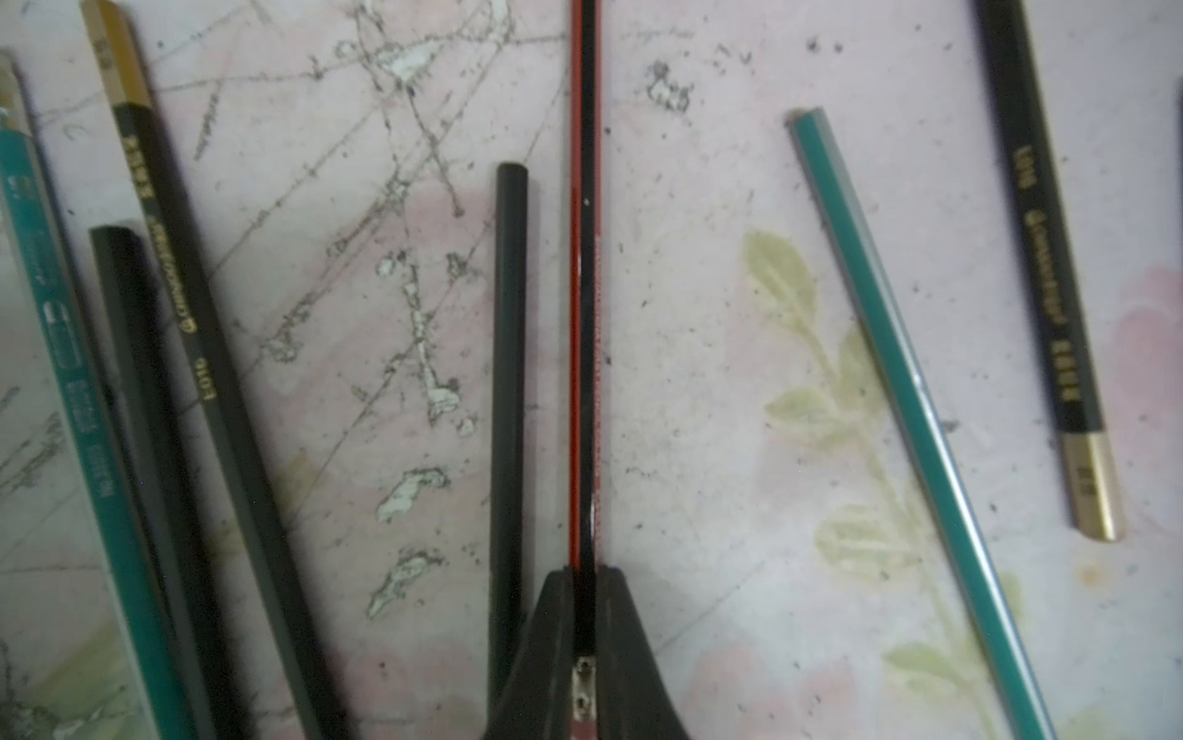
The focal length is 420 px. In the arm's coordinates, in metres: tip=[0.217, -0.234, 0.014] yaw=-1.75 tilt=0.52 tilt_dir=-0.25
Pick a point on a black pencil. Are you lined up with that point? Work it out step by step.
Black pencil: pixel (1012, 73)
Where the gripper would land: (582, 585)
Gap right in the image ≈ 0.105 m
Gap up in the image ≈ 0.116 m
Image right, in the arm's axes = (cos(yaw), sin(yaw)) = (cos(-1.75), sin(-1.75)) = (-0.178, -0.984)
Image up, in the arm's axes = (-sin(yaw), cos(yaw)) = (0.984, -0.178)
Move = gap right × image right + gap up × image up = 0.105 × (-0.178, -0.984) + 0.116 × (0.984, -0.178) = (0.095, -0.124) m
Target = tip + move = (0.217, -0.234) + (0.095, -0.124) = (0.312, -0.358) m
Length of the move = √(0.095² + (-0.124)²) = 0.156 m
Lined up (within 0.02 m)? 0.156 ≥ 0.02, so no
